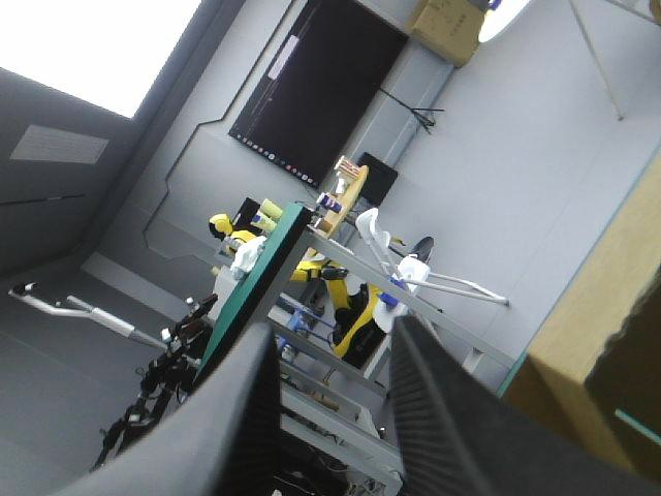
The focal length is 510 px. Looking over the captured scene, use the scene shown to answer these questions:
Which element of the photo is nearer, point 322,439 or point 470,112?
point 322,439

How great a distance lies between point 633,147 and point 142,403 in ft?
8.173

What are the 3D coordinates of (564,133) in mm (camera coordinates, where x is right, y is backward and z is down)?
(1450, -3140, -542)

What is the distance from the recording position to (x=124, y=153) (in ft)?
19.327

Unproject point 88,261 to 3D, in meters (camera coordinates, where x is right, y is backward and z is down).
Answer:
(-2.909, -6.288, 0.483)

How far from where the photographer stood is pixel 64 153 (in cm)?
465.4

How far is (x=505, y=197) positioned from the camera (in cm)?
335.2

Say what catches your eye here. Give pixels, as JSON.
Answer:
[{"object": "box", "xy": [589, 352]}]

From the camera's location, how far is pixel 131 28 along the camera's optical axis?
423.4cm

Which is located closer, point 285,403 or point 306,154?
point 285,403

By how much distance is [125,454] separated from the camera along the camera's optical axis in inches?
2.68

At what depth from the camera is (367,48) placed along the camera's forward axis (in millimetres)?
6252

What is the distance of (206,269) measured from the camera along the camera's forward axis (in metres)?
6.386

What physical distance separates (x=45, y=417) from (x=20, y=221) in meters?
1.816

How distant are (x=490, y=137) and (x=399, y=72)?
2.416m

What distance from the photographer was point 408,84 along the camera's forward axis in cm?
636.9

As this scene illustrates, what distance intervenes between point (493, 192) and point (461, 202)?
1.473 feet

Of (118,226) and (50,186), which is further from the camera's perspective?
(118,226)
